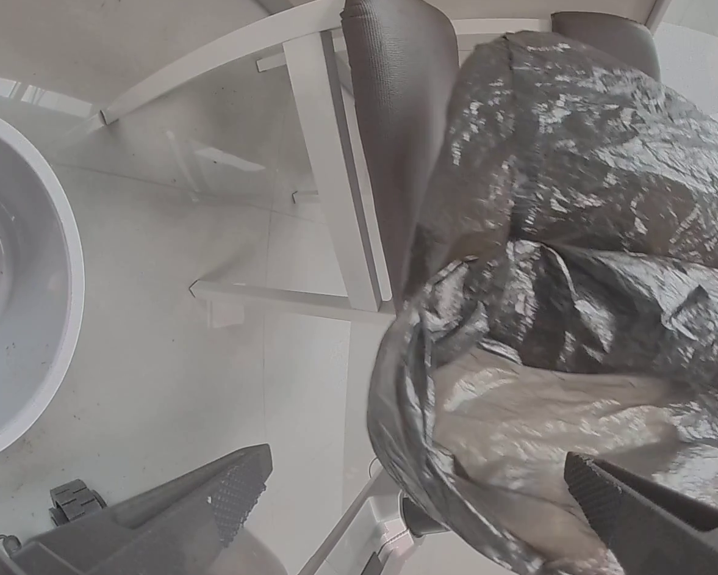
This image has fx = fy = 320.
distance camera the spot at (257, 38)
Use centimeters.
23.7
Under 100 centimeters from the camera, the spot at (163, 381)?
Yes
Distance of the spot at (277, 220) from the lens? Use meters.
0.782
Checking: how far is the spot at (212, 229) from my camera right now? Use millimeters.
610
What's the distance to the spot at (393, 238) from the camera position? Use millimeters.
291
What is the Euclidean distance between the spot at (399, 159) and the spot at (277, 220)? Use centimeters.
58.8
